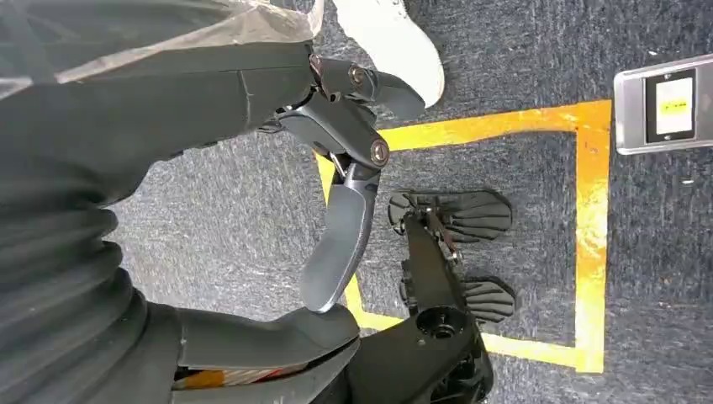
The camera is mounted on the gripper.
- range to point [183, 281] (cm): 121.4
- closer to camera (point [465, 81] vs point [257, 280]): point [465, 81]
- point [555, 82] → point [465, 81] length (cm): 13.1
- depth at point [555, 82] (cm): 52.5
- point [186, 263]–point [186, 208] distance (cm): 20.9
- point [650, 383]-point [186, 263] closer to camera: point [650, 383]
